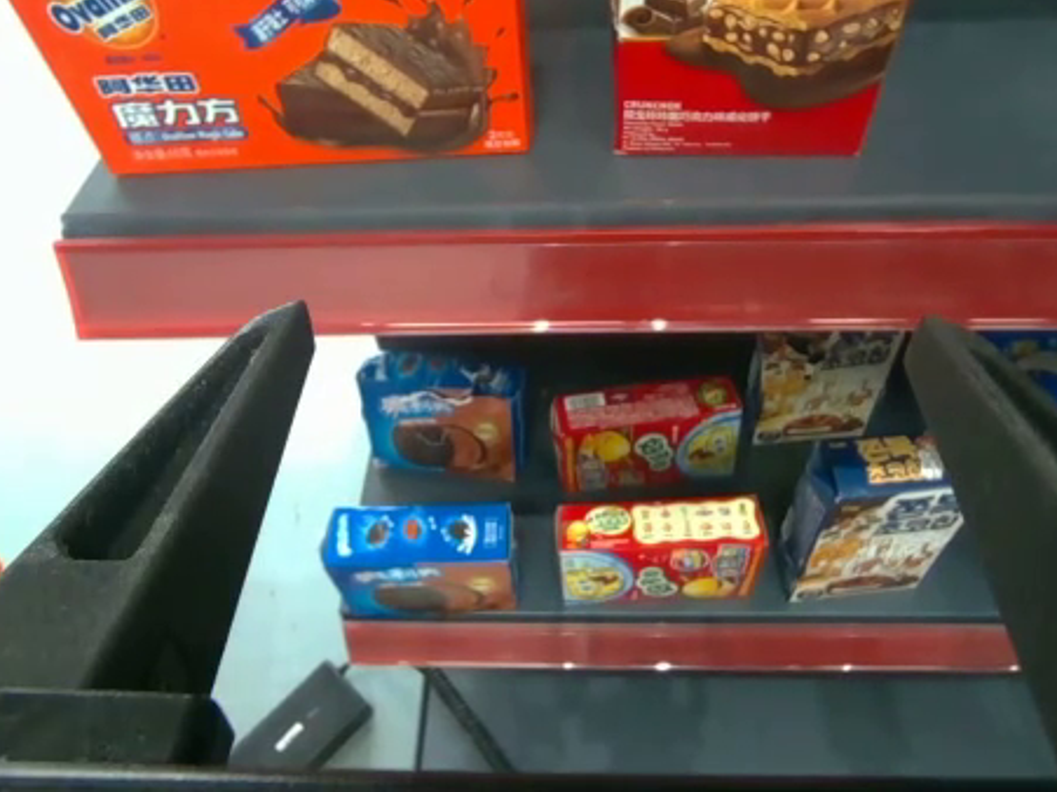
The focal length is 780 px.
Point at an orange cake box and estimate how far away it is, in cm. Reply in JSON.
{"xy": [244, 57], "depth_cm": 27.3}
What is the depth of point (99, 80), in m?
0.28
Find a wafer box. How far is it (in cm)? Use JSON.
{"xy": [760, 29], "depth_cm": 26.1}
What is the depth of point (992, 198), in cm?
28.3
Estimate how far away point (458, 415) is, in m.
0.62
